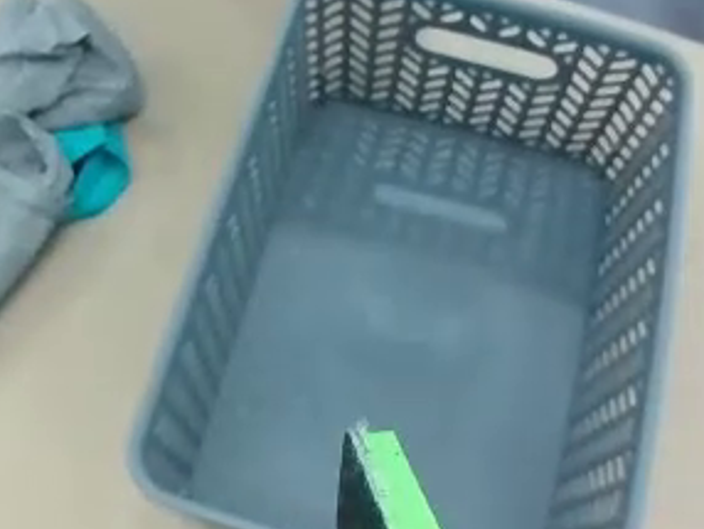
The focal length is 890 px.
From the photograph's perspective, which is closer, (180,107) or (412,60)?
(412,60)

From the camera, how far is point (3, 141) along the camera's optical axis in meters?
0.50

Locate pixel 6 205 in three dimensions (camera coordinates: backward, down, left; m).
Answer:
(-0.492, -0.034, 0.200)

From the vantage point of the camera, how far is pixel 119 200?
21.27 inches

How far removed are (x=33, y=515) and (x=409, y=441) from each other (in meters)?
0.21

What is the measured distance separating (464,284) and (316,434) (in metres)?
0.12

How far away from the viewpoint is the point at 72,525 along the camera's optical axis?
1.524 feet

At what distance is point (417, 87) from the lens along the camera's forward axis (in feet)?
1.77

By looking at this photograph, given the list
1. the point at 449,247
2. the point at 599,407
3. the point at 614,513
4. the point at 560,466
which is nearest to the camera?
the point at 614,513

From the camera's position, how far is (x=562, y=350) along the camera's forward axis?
0.51 meters

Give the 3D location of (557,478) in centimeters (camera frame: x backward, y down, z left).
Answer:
(-48.4, 11.9, -11.6)

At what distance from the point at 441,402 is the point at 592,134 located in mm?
188

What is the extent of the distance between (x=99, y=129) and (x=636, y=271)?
12.92 inches

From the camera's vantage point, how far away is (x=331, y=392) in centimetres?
49.6

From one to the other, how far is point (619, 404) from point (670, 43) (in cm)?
30.9

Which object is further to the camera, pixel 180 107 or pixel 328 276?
pixel 180 107

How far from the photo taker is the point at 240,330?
507 millimetres

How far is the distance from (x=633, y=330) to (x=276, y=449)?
200 mm

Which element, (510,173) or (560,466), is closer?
(560,466)

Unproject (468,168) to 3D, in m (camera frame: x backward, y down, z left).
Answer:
(-0.556, -0.060, -0.074)

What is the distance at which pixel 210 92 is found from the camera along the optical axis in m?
0.57

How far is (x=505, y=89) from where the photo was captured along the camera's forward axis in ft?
1.70

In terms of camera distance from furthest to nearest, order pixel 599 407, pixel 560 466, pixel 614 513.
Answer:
pixel 560 466, pixel 599 407, pixel 614 513
